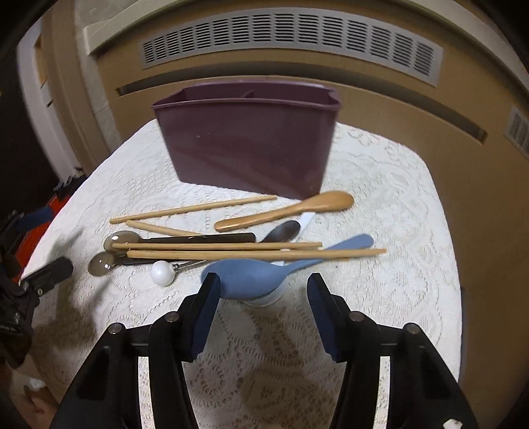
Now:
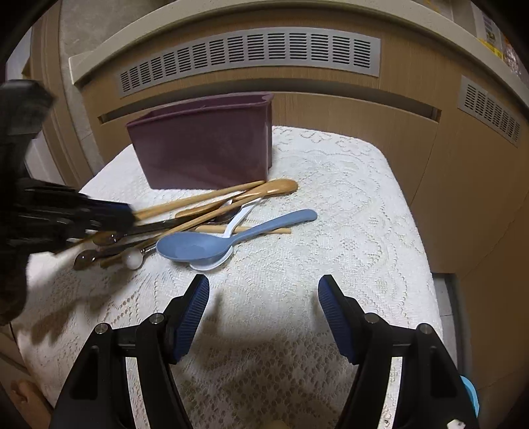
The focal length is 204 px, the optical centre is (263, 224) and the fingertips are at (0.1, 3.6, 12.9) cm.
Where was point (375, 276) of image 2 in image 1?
[419, 314]
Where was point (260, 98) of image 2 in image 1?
[327, 96]
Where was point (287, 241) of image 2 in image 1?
[344, 271]
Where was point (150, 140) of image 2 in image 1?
[182, 126]
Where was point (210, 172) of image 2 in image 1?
[255, 171]
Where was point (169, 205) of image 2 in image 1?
[203, 206]
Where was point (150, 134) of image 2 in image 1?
[183, 120]
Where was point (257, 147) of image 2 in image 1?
[318, 153]
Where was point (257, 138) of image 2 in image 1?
[320, 144]
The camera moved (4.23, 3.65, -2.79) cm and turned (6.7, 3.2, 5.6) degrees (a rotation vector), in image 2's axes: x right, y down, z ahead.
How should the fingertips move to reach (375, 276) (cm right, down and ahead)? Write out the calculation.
Match in image 1: (419, 314)
Lens distortion: too large to triangulate
Estimated depth ≈ 15.2 cm
Right of the camera ≈ 9.5 cm
Down from the camera ≈ 4.5 cm
From the fingertips = (right, down, depth) - fingertips = (9.5, 4.5, 15.2) - (0.1, 3.6, 12.9) = (9.4, 0.9, 2.3) cm
Would the fingertips close on that exact spot? no
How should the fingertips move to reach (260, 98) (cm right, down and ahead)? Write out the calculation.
Match in image 1: (327, 96)
Lens distortion: too large to triangulate
Estimated depth ≈ 22.3 cm
Right of the camera ≈ -0.4 cm
Down from the camera ≈ -15.9 cm
From the fingertips = (right, down, depth) - fingertips = (-0.4, -15.9, 22.3) - (0.1, 3.6, 12.9) = (-0.5, -19.5, 9.4) cm
Would the fingertips close on that exact spot? no
